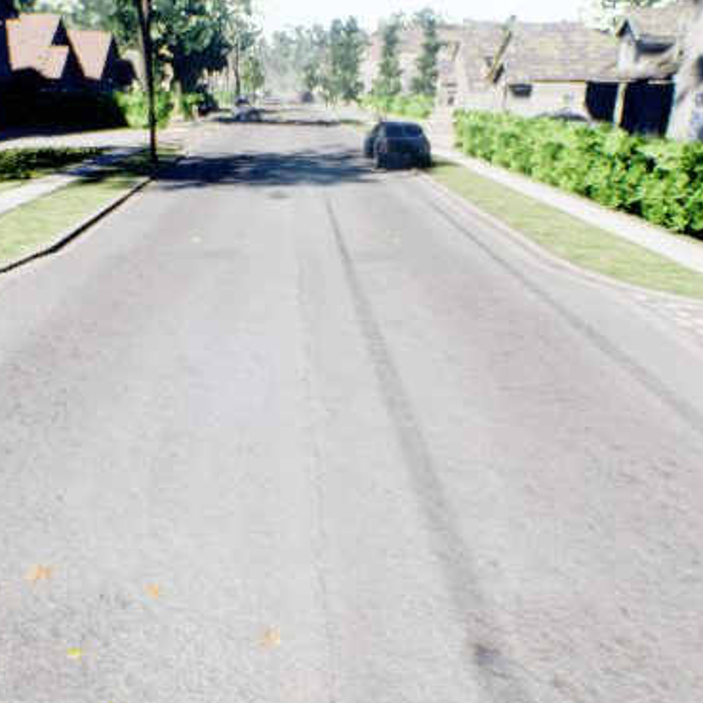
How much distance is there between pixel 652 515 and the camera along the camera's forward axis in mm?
4794

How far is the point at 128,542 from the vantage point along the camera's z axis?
4068 millimetres

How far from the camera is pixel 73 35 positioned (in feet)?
179

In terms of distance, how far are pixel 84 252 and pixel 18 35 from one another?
41881 millimetres

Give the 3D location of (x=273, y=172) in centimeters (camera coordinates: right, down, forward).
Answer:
(-277, -629, 2051)

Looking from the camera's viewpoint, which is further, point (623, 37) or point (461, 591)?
point (623, 37)

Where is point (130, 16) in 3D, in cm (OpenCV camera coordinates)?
(-2057, -3123, 5140)

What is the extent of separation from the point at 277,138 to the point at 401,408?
101 feet

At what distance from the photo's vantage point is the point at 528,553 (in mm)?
4331

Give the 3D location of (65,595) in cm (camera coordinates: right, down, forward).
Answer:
(-170, 142, 364)

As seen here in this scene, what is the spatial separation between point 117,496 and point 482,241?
31.5ft

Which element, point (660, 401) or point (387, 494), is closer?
point (387, 494)

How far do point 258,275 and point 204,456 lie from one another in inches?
196

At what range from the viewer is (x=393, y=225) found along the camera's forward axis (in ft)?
43.6

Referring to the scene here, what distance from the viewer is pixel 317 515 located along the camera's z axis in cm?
448

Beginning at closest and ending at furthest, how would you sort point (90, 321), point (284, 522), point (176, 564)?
point (176, 564), point (284, 522), point (90, 321)

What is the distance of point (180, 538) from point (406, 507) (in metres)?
1.61

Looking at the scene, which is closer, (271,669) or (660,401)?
(271,669)

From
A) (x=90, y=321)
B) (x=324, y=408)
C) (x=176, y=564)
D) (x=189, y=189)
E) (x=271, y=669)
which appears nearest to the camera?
(x=271, y=669)

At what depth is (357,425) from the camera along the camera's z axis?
5.61 m

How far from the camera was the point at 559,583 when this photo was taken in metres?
4.12

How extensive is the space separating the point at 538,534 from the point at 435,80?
69351 mm

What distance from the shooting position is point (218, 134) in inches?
1376
